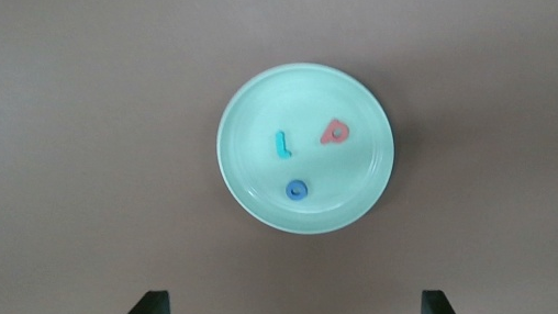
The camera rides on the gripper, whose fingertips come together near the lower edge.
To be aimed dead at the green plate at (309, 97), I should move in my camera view up.
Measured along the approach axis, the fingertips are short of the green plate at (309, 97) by 32.4 cm.
